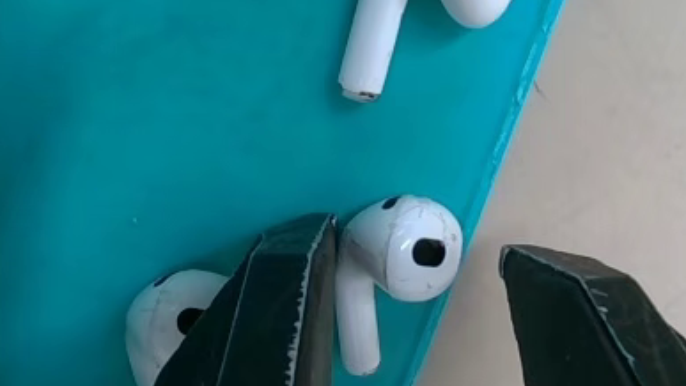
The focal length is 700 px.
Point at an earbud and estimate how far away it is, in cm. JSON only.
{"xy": [403, 245], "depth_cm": 9.5}
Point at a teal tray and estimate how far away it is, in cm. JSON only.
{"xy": [103, 100], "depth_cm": 8.8}
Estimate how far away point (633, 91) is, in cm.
10.7
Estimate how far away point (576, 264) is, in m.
0.09
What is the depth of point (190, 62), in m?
0.09
